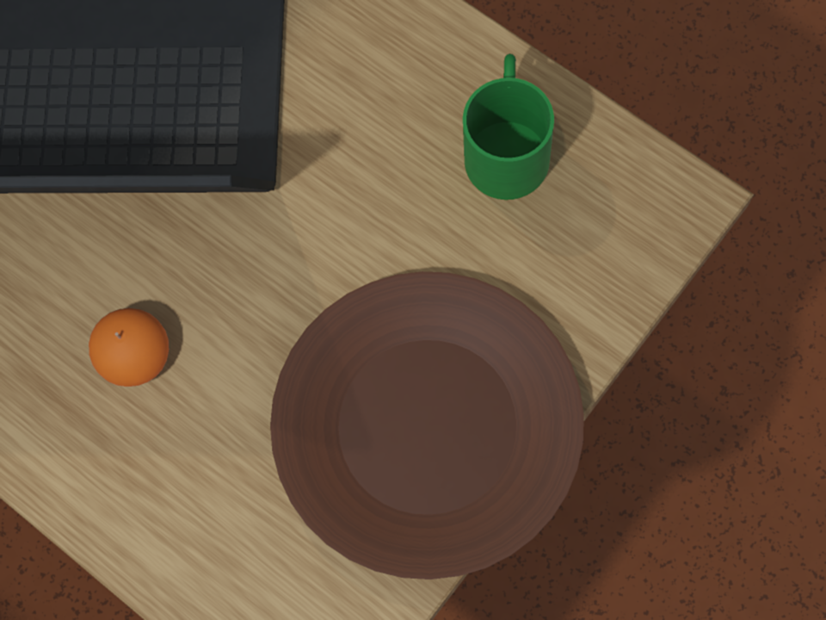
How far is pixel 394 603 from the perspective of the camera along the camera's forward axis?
1.094 meters

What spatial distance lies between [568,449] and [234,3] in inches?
19.48

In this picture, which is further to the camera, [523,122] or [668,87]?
[668,87]

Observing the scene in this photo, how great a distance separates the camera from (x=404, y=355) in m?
1.148

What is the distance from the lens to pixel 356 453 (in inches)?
44.34

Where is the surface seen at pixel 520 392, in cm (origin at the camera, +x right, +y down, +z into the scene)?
(8.7, 6.7, 113.2)

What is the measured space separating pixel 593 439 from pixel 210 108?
0.814 meters

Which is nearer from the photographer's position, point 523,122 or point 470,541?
point 470,541

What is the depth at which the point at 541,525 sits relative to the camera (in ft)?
3.551

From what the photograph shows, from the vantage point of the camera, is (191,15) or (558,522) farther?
(558,522)

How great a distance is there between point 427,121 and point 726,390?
787mm

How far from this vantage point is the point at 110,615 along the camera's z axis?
1791 mm

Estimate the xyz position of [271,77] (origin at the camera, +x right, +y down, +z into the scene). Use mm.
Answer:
(-123, -202, 1219)

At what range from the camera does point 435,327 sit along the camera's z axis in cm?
115.0

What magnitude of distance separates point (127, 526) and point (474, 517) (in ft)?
0.914

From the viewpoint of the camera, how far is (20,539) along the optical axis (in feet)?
5.988

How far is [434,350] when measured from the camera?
1.148m
